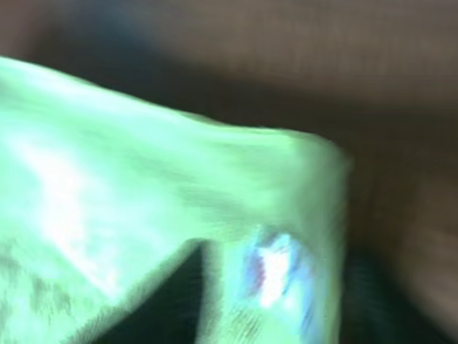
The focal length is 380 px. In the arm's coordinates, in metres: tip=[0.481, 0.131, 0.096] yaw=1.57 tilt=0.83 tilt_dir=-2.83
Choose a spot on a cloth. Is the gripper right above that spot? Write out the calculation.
Cloth: pixel (78, 180)
Spot straight below the gripper: (342, 270)
Offset right in the picture ≈ -0.159 m
Offset up in the picture ≈ 0.051 m
Picture right, in the arm's axes = (cos(yaw), sin(yaw)) = (cos(1.57), sin(1.57)) = (0.001, 1.000)
Picture up, in the arm's axes = (-sin(yaw), cos(yaw)) = (-1.000, 0.001)
Move = offset right × picture right + offset up × picture up = -0.159 × (0.001, 1.000) + 0.051 × (-1.000, 0.001) = (-0.051, -0.159) m
Target = tip + move = (0.481, 0.131) + (-0.051, -0.159) = (0.430, -0.028) m
Distance to move = √((-0.051)² + (-0.159)²) = 0.167 m
Lined up (within 0.02 m)? 0.167 ≥ 0.02, so no
